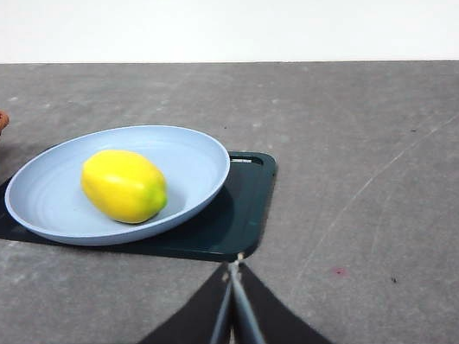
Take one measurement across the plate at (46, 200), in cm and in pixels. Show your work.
True size ≈ 19.0 cm
Opposite edges: (7, 208), (229, 163)
Apparent size = √((229 - 7)² + (208 - 163)²) = 227 px
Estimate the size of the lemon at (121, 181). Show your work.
True size ≈ 7.2 cm
Opposite edges: (94, 155), (154, 214)
Apparent size = √((154 - 94)² + (214 - 155)²) = 84 px
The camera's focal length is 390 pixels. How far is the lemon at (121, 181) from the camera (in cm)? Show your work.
Distance from the camera = focal length × true size / apparent size = 390 × 7.2 / 84 = 33.4 cm
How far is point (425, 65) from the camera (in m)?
0.656
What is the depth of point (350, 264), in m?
0.290
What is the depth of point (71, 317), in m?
0.265
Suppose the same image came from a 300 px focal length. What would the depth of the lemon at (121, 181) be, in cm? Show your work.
Distance from the camera = focal length × true size / apparent size = 300 × 7.2 / 84 = 25.7 cm
